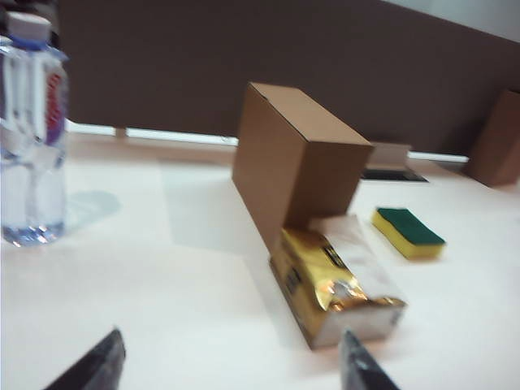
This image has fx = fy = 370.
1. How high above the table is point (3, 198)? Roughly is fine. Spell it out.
six centimetres
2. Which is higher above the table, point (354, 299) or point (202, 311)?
point (354, 299)
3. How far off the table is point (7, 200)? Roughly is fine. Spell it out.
five centimetres
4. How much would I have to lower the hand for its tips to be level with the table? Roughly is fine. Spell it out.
twenty-two centimetres
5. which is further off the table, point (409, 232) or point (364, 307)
point (364, 307)
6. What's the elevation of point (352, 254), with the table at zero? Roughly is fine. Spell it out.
six centimetres
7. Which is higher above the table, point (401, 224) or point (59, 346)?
point (401, 224)
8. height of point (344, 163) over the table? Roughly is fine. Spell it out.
fifteen centimetres
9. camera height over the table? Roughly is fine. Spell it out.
twenty-nine centimetres
